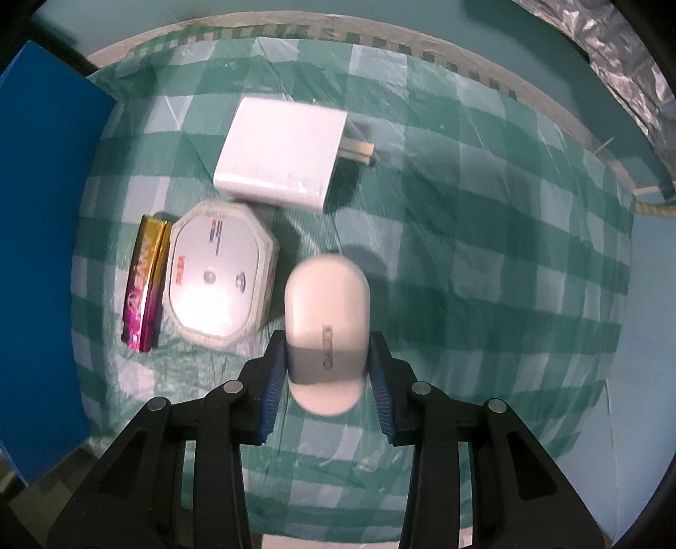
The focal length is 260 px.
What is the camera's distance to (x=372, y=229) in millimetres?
126

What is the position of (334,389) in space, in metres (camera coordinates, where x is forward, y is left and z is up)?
(0.102, -0.003, -0.049)

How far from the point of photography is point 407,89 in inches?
4.73

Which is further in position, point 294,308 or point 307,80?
point 307,80

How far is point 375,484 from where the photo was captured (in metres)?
0.14

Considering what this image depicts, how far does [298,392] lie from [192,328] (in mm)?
57

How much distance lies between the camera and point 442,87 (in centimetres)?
11.9

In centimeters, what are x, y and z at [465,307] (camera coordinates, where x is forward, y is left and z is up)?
(12.8, -7.6, -1.9)

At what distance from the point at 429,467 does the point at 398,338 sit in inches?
3.47

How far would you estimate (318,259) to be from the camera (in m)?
0.10

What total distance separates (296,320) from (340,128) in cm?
8.1

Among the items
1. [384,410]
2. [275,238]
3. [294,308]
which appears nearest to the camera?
[384,410]

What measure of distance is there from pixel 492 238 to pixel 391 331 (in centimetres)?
7.8

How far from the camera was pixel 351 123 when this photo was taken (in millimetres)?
123

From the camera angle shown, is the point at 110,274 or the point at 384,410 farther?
the point at 110,274

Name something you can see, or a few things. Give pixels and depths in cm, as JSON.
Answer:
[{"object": "white plug charger", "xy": [281, 150], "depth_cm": 9.8}, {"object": "octagonal white box", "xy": [220, 281], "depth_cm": 10.8}, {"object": "checked tablecloth", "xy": [486, 262], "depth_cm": 12.7}, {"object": "white pill-shaped case", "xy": [326, 321], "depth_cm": 9.9}, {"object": "gold-and-pink foil pack", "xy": [146, 292], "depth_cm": 12.1}]

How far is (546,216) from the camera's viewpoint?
0.12 meters

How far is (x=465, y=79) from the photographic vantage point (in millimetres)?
118
